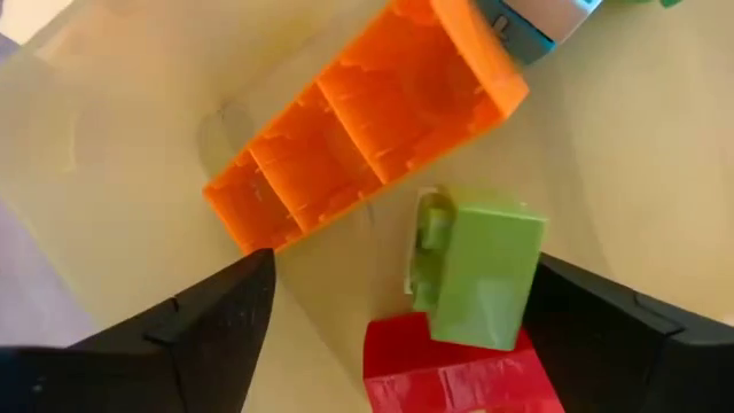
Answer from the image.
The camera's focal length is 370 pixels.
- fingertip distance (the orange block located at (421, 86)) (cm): 5
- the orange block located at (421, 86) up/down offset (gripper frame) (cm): up: 5
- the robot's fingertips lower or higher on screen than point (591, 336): higher
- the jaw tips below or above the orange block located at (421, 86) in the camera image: below
